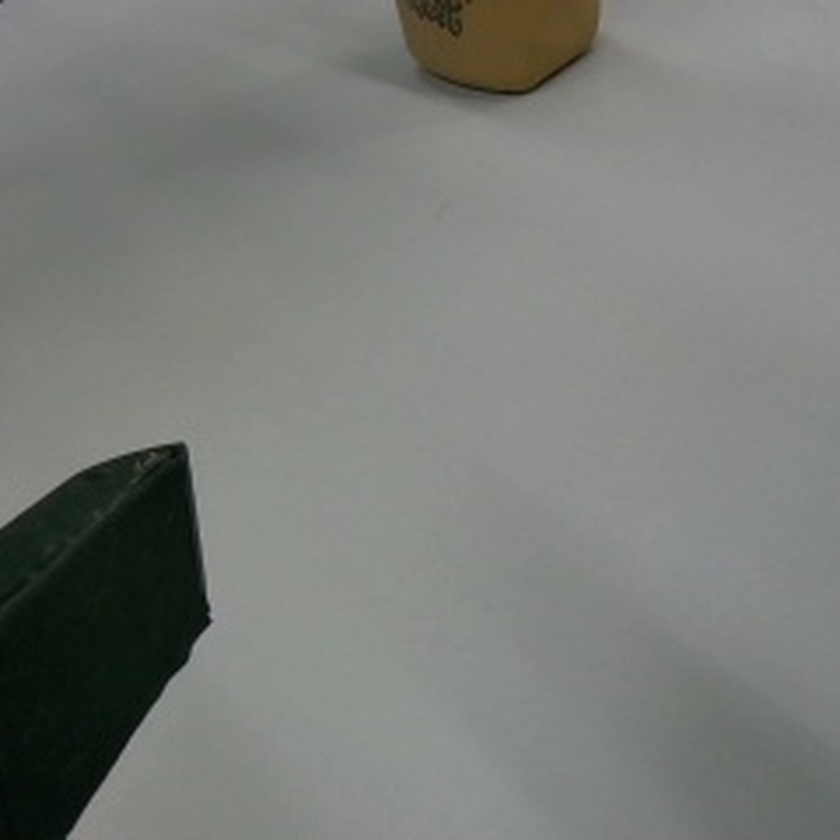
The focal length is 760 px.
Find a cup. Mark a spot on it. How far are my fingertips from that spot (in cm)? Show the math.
Where the fingertips would meet: pixel (559, 477), depth ~ 11.2 cm
Cup: pixel (498, 36), depth ~ 28.5 cm
Forward = object depth - fingertip depth = 28.5 - 11.2 = 17.3 cm
Right of the fingertips ~ -0.9 cm
Down from the fingertips ~ -15.3 cm
Distance = sqrt(forward**2 + right**2 + down**2) = sqrt(17.3**2 + (-0.9)**2 + (-15.3)**2) = 23.1 cm
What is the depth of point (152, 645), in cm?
7.8
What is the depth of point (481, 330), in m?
0.22
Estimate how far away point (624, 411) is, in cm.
19.1
